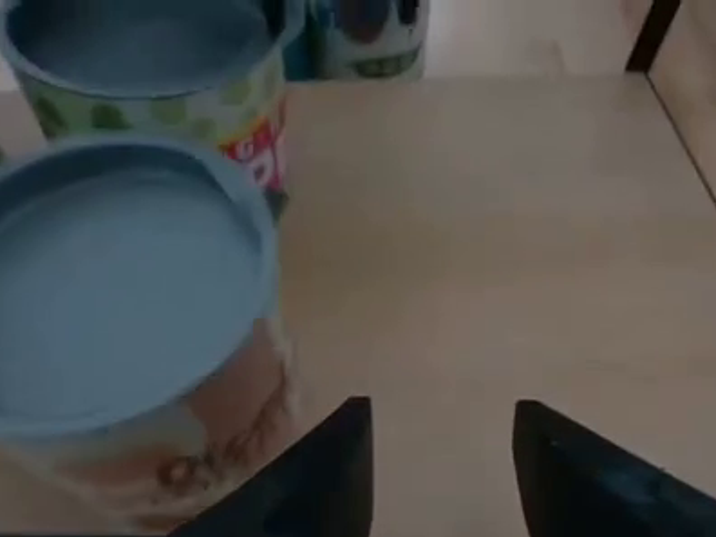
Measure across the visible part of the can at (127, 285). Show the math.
Physical span ≈ 6.4 cm
Opposite edges: (30, 467), (202, 149)
Span in pixels = √((202 - 30)² + (467 - 149)²) = 362 px
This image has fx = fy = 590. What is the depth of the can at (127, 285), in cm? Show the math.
Depth = focal length · physical span / span in pixels = 590 · 6.4 / 362 = 10.4 cm
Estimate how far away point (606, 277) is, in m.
0.179
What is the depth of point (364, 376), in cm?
15.8
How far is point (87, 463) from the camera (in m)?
0.093
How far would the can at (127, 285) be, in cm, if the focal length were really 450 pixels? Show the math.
Depth = focal length · physical span / span in pixels = 450 · 6.4 / 362 = 8.0 cm
